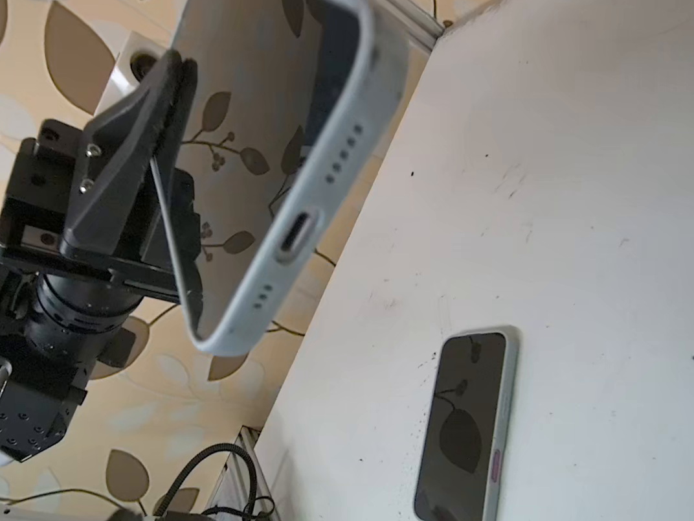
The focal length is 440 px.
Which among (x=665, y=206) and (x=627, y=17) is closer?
(x=665, y=206)

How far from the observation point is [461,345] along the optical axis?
39.9 centimetres

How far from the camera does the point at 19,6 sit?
1.874 ft

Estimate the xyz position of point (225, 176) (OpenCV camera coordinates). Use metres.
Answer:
(-0.030, -0.019, 0.105)

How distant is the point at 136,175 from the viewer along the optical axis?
166mm

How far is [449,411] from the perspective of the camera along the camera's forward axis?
37.5 centimetres

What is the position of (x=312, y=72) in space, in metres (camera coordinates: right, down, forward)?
(-0.007, -0.032, 0.081)

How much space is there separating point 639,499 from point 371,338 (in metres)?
0.314

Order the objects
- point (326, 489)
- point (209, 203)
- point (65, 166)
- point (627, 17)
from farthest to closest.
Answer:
point (326, 489) > point (627, 17) > point (65, 166) > point (209, 203)

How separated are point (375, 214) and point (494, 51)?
24.4cm

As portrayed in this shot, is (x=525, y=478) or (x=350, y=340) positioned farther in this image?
(x=350, y=340)

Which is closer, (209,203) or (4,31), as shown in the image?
(209,203)

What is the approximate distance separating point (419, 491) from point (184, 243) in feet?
1.064

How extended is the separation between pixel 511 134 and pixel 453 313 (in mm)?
190

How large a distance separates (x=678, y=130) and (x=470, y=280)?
0.179 meters

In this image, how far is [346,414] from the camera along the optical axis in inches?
20.19

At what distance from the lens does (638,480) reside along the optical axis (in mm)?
260

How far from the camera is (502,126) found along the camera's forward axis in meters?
0.513

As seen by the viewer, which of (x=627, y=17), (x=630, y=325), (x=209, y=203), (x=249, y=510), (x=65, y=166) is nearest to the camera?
(x=209, y=203)

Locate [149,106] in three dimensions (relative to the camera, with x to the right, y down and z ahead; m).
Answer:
(-0.076, -0.055, 0.160)

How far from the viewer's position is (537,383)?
0.336m

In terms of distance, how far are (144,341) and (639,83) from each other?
0.685 metres

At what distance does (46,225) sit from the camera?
18.2 centimetres
